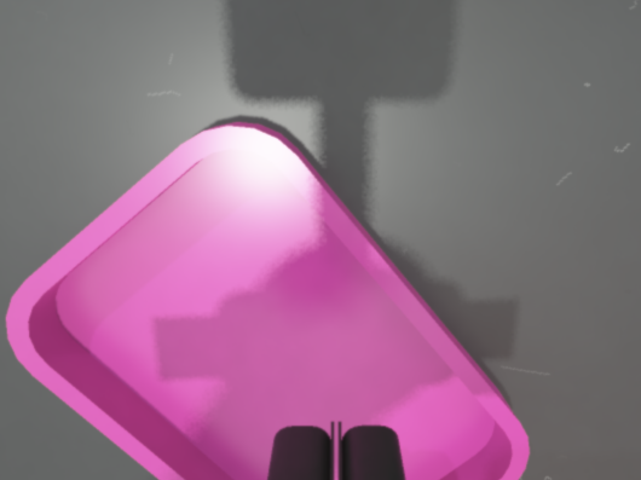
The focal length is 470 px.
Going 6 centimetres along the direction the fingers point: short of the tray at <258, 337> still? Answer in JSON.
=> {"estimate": false}
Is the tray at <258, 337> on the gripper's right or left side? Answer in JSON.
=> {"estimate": "left"}
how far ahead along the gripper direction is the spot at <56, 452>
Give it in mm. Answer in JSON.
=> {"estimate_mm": 33}
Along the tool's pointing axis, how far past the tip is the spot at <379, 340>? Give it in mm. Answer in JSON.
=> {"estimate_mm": 39}
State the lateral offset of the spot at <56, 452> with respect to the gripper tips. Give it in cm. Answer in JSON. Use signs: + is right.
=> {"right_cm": -9.3}
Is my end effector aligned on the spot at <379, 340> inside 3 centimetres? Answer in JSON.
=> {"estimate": true}
